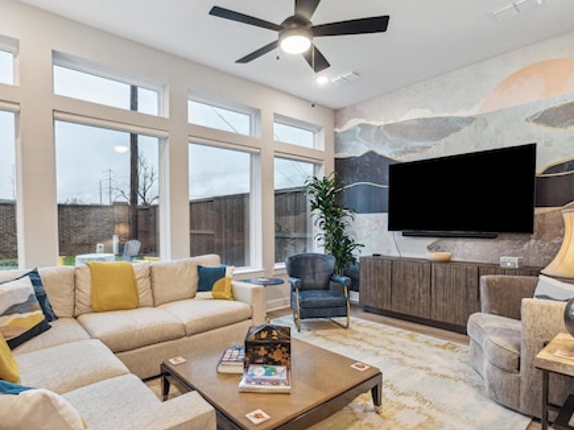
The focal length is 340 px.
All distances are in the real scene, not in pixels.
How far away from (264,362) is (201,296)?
1539 millimetres

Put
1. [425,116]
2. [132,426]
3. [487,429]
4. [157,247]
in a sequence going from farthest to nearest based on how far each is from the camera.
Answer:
[425,116], [157,247], [487,429], [132,426]

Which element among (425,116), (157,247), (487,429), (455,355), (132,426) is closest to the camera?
(132,426)

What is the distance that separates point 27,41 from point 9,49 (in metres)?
0.20

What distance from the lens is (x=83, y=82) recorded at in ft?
11.5

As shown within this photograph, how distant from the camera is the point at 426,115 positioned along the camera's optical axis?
489 centimetres

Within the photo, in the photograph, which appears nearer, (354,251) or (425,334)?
(425,334)

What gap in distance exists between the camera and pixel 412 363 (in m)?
3.14

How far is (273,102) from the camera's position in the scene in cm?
506

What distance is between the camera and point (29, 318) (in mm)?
2211

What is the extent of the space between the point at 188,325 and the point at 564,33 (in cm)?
472

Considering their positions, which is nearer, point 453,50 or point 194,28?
point 194,28

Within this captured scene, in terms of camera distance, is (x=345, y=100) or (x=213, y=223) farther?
(x=345, y=100)

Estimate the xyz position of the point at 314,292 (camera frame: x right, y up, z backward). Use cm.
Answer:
(33, -98, -431)

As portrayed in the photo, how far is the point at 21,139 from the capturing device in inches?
115

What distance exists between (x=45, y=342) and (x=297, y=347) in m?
1.76

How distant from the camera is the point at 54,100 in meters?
3.13

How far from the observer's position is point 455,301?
407 centimetres

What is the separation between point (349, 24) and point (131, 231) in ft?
9.58

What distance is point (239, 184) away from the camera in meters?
4.94

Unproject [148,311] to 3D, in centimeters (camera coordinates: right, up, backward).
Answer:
(-123, -86, -288)

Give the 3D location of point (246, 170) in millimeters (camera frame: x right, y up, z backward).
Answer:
(-618, 623, -5009)

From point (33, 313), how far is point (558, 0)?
16.4 ft
